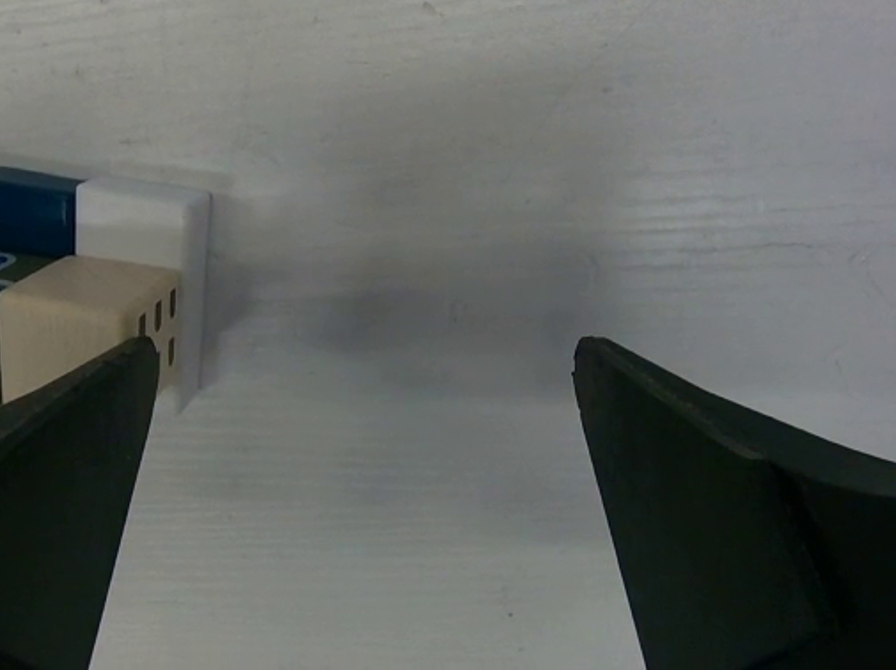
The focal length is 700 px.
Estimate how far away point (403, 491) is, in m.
0.19
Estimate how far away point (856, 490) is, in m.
0.07
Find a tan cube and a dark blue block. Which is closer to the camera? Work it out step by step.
Tan cube: pixel (61, 334), depth: about 14.7 cm
Dark blue block: pixel (22, 206), depth: about 17.1 cm
Comparison: 14.7 < 17.1
Closer: tan cube
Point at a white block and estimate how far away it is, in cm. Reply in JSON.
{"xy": [146, 225], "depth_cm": 16.9}
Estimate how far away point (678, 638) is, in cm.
10.0
